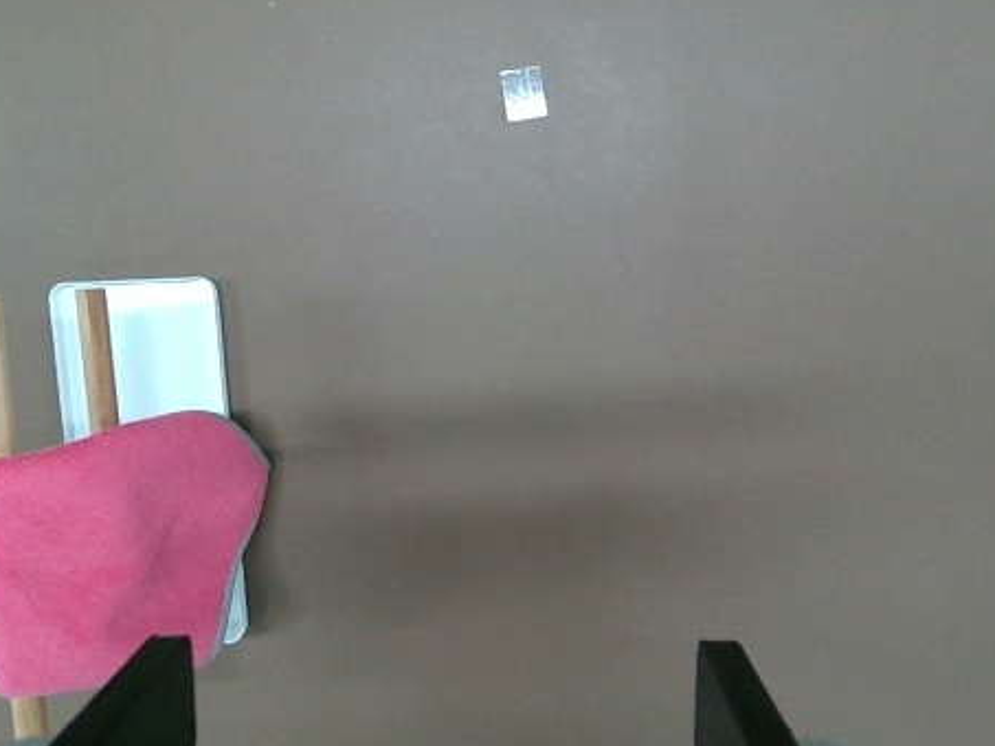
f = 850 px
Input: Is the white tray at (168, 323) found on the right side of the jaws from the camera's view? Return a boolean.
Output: false
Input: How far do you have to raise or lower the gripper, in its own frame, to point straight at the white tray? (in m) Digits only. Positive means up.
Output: +0.036
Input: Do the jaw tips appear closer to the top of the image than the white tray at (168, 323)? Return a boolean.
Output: false
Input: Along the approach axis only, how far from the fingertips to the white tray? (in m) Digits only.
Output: 0.374
